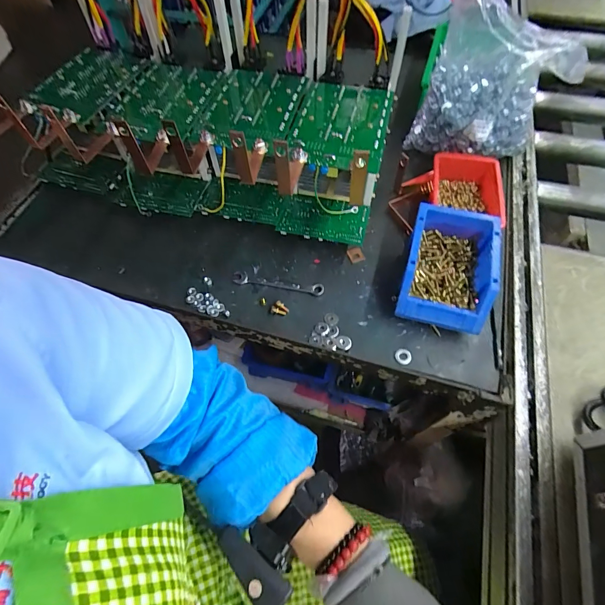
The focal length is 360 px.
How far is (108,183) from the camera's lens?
1.815ft

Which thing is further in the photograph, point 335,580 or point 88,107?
point 88,107

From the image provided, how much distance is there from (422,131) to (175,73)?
0.411 metres

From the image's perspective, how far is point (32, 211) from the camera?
0.561m

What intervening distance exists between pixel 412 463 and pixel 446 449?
0.103 m

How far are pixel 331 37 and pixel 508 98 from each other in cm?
27.5

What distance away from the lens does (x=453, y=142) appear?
0.578m

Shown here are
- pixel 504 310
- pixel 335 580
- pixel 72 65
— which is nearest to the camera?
pixel 335 580

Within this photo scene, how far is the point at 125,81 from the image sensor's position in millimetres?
546

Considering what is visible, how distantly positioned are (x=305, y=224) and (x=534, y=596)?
482 millimetres

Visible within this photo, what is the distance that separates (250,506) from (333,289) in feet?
0.961

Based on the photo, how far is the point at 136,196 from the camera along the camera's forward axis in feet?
1.758

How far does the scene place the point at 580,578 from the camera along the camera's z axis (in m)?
0.336

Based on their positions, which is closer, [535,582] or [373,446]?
[535,582]

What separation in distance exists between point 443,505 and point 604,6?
141.8cm

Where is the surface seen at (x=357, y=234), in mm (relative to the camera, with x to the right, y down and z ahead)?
(77, -95, 495)

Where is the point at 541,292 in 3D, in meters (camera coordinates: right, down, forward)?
(0.339, -0.015, 0.506)

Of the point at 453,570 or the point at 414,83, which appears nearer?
the point at 453,570

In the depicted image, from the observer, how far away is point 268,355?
766 millimetres

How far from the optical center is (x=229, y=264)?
525mm

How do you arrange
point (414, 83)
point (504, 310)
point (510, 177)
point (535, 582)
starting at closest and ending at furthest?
point (535, 582) → point (504, 310) → point (510, 177) → point (414, 83)

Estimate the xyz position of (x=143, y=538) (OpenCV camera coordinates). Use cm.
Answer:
(-9.3, 13.9, 21.0)

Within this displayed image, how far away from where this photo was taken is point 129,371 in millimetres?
246
